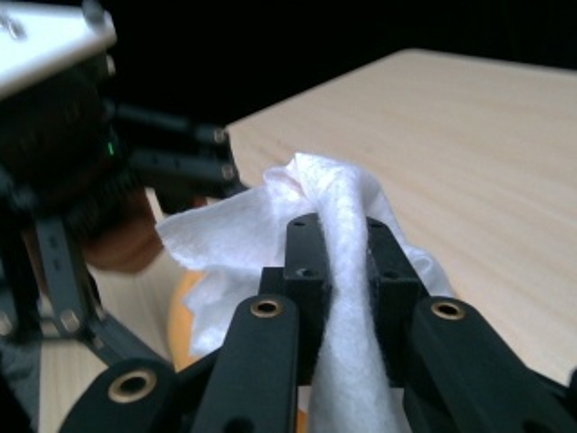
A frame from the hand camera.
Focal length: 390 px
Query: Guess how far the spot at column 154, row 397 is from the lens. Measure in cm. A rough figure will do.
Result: 5 centimeters
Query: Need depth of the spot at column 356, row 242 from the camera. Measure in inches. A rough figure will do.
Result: 4 inches
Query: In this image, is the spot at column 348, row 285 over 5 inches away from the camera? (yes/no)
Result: no
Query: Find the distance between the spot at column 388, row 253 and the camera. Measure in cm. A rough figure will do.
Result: 8 centimeters
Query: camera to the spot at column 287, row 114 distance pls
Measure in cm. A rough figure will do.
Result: 56 centimeters
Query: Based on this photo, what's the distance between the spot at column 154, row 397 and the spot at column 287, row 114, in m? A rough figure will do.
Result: 0.53 meters
